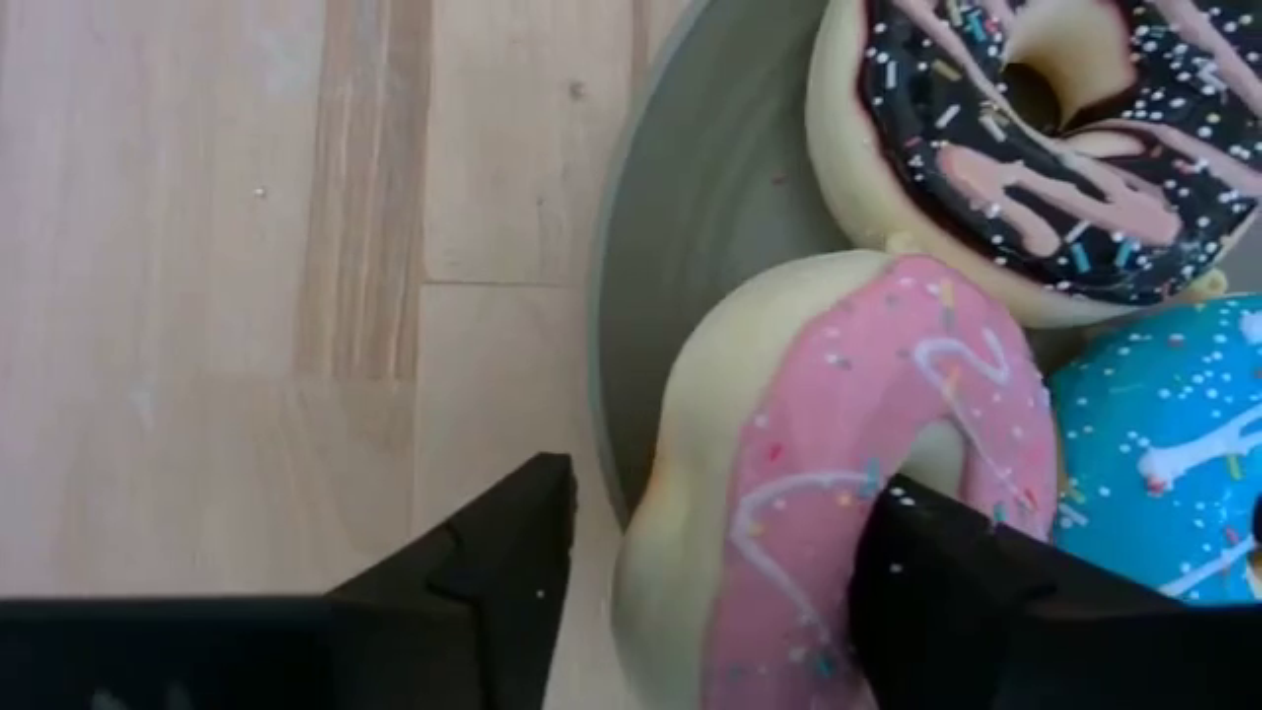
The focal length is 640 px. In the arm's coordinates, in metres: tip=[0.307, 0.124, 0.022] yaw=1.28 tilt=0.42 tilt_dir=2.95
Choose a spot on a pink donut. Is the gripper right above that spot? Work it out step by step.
Pink donut: pixel (848, 492)
Spot straight below the gripper: (696, 467)
Offset right in the picture ≈ 0.016 m
Offset up in the picture ≈ 0.000 m
Picture right, in the arm's axes = (cos(yaw), sin(yaw)) = (cos(1.28), sin(1.28)) = (0.287, 0.958)
Picture up, in the arm's axes = (-sin(yaw), cos(yaw)) = (-0.958, 0.287)
Move = offset right × picture right + offset up × picture up = 0.016 × (0.287, 0.958) + 0.000 × (-0.958, 0.287) = (0.005, 0.015) m
Target = tip + move = (0.307, 0.124) + (0.005, 0.015) = (0.312, 0.139) m
Distance to move = √(0.005² + 0.015²) = 0.016 m
Lined up (within 0.02 m)? 0.016 < 0.02, so yes
